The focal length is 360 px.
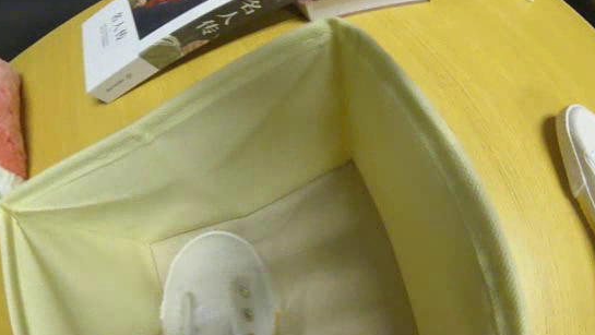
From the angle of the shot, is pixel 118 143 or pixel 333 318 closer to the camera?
pixel 118 143

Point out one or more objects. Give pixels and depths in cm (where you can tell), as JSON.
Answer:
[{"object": "round yellow table", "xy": [516, 66]}, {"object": "white-covered book", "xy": [178, 11], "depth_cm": 33.3}, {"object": "pale yellow fabric storage box", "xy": [456, 196], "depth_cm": 12.1}]

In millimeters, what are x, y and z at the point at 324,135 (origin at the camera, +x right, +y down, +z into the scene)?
(18, -23, 229)

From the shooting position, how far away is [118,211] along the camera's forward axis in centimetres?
20.0

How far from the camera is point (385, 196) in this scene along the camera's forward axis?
0.758 ft

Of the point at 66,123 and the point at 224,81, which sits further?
the point at 66,123

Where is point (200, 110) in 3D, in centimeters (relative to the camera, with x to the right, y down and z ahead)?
(-4.1, -3.0, 15.4)

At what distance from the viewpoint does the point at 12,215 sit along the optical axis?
14.0 centimetres

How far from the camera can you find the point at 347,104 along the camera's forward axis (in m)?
0.206

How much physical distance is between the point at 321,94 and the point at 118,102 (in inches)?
11.42

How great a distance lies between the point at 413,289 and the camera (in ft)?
0.735

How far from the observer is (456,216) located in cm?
12.5

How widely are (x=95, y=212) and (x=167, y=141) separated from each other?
79 mm

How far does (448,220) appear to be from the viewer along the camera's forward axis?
0.135 metres

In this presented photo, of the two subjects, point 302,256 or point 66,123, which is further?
point 66,123

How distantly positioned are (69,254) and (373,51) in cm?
20.3

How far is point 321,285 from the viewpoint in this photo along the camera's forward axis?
25.6 centimetres

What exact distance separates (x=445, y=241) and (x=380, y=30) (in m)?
0.296
